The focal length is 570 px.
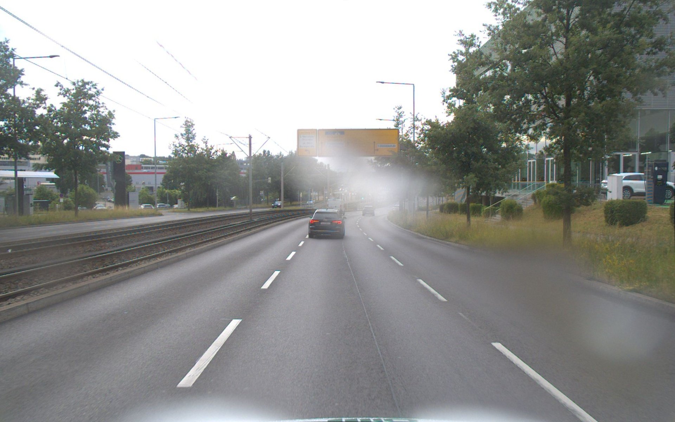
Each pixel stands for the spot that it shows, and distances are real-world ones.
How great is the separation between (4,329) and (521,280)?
9792 millimetres

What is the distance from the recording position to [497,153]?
2807cm

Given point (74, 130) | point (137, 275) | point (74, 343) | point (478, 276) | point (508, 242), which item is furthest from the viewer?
point (74, 130)

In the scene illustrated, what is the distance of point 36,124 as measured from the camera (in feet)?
122

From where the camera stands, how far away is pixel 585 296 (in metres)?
10.3

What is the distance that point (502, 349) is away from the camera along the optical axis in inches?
250

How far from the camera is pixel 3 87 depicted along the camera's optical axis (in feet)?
119

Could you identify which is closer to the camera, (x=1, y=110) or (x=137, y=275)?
(x=137, y=275)

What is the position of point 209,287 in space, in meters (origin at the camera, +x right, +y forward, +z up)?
(-2.54, 10.77, -1.45)

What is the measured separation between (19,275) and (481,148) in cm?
2041

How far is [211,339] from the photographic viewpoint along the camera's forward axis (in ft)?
21.7

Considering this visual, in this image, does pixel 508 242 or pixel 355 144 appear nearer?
pixel 508 242

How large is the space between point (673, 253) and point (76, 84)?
49.4 meters

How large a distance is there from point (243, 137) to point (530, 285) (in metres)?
44.1

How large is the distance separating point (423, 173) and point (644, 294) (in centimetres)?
3049

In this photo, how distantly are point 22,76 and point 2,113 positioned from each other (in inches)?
163

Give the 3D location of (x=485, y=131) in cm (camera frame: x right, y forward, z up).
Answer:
(699, 2789, 356)

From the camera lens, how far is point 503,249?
740 inches

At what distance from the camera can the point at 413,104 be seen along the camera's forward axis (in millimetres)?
47412

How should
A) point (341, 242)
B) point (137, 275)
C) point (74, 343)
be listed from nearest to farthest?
1. point (74, 343)
2. point (137, 275)
3. point (341, 242)

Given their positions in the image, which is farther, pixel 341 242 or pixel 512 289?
pixel 341 242

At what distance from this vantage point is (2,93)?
36268mm

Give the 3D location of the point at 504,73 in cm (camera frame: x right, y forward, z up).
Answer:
(461, 1619, 364)
